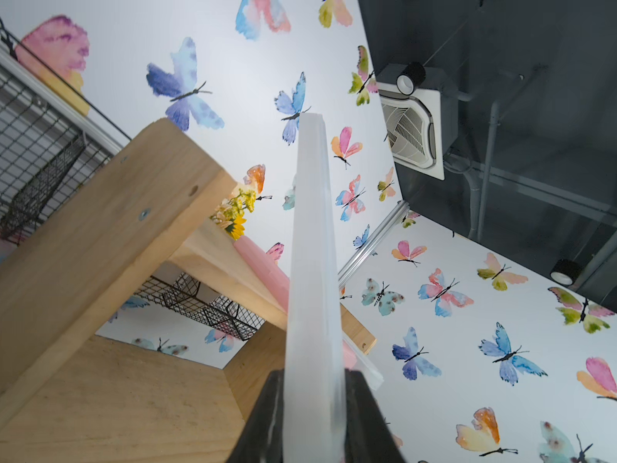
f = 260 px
(1) Can you tell how far the case at (312, 248) is from the camera, in inches? A rough figure will do.
Solution: 4
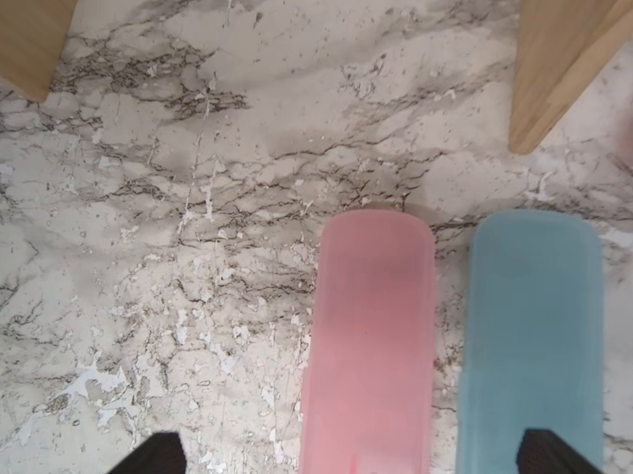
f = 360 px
(2) Can you tell how far the pink case at (367, 365) is from the camera, in inches? A rough figure will do.
Solution: 9
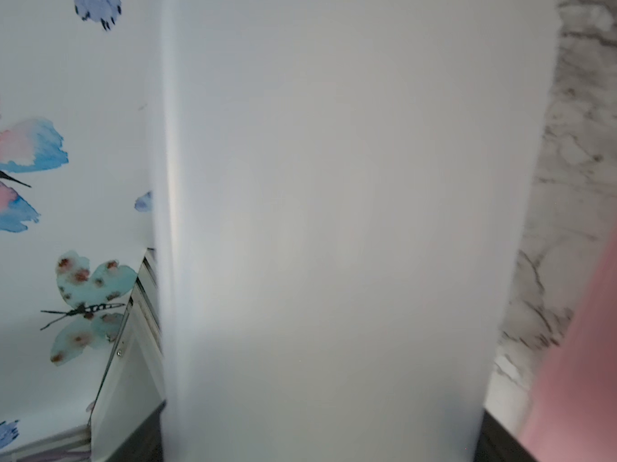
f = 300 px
(3) Can you tell how far point (578, 128) is from the camera, in inches? A rough figure will do.
Solution: 6
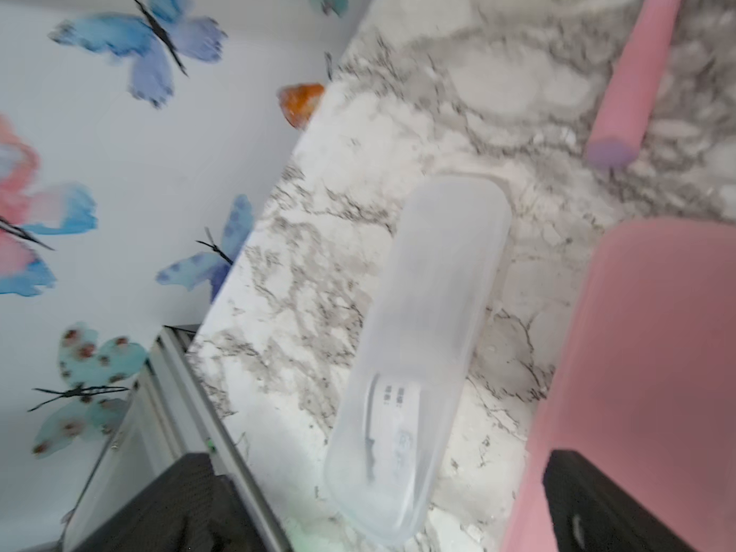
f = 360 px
(4) Can you tell how far the pink case at (673, 369) is from the camera, in inches? A rough figure will do.
Solution: 7
